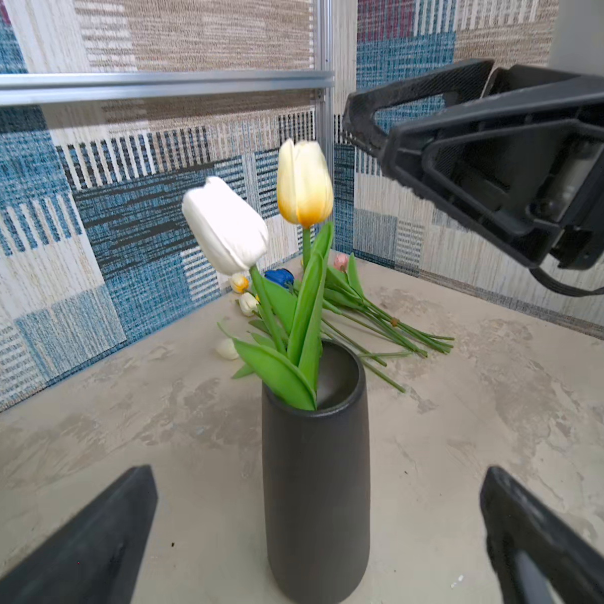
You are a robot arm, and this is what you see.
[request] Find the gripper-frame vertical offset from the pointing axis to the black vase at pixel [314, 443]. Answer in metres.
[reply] The up/down move of the end effector in its own frame that lines it up with the black vase at pixel [314, 443] is 0.082 metres down.
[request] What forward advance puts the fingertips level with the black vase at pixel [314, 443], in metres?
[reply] 0.084 metres ahead.
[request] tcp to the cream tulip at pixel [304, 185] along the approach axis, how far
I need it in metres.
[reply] About 0.137 metres along the axis.
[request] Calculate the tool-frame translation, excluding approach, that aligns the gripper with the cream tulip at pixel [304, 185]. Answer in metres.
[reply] Shift 0.003 metres to the left and 0.052 metres up.
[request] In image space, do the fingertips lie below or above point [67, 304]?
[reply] The fingertips appear below point [67, 304] in the image.
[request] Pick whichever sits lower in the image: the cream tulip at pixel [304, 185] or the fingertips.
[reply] In the image, the fingertips appear lower than the cream tulip at pixel [304, 185].
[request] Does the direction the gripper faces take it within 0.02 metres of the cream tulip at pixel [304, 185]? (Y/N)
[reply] N.
